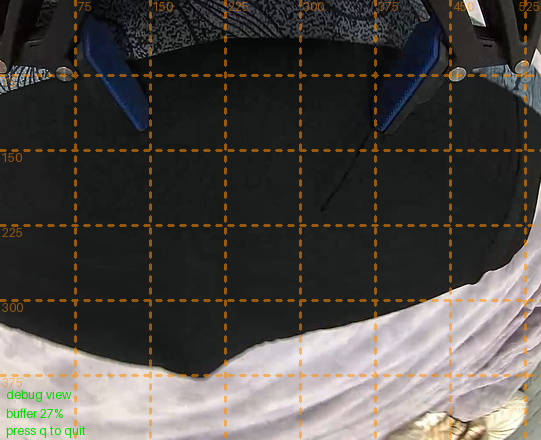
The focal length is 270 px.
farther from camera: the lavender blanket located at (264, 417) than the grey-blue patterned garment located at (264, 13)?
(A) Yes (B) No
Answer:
(A)
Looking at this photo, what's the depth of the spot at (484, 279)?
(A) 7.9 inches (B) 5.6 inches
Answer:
(A)
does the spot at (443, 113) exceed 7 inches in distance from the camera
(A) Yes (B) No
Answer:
(B)
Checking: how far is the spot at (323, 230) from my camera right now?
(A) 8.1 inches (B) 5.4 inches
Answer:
(B)
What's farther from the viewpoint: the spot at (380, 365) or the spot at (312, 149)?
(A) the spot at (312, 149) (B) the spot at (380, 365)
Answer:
(B)
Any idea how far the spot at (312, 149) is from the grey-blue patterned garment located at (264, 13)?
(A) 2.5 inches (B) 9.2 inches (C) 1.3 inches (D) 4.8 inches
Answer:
(A)
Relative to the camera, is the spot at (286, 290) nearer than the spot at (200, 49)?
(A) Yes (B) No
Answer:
(B)
